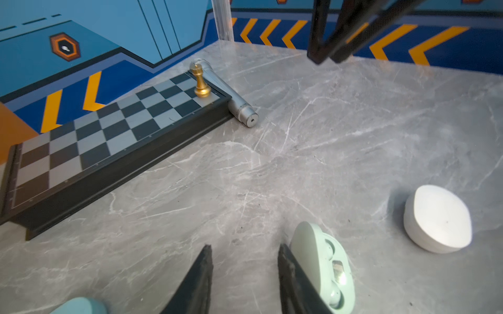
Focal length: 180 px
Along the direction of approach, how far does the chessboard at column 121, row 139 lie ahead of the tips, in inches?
approx. 7.2 in
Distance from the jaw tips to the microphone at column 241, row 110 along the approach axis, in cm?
approx. 22.9 cm
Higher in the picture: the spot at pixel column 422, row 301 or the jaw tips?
the jaw tips
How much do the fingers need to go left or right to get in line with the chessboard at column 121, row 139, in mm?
left 179 mm
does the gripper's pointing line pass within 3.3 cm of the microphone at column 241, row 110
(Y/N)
Y
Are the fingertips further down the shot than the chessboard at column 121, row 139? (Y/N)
Y
